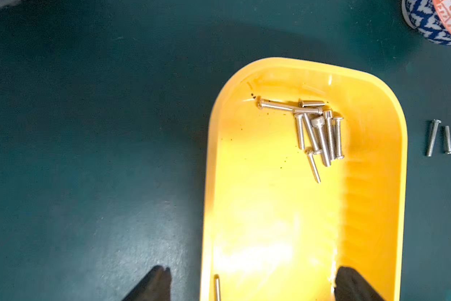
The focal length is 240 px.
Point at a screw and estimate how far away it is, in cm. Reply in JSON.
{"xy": [436, 121], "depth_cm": 28.5}
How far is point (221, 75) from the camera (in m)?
0.212
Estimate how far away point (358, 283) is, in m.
0.082
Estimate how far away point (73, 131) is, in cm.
18.0
